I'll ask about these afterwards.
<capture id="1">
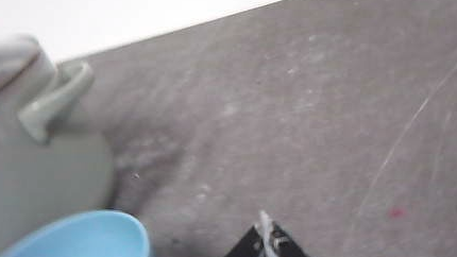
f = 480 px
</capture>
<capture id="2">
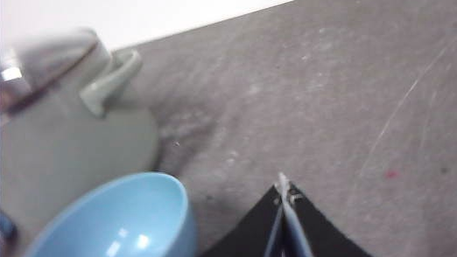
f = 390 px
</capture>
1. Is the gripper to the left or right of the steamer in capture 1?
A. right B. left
A
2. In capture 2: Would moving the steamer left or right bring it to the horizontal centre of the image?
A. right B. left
A
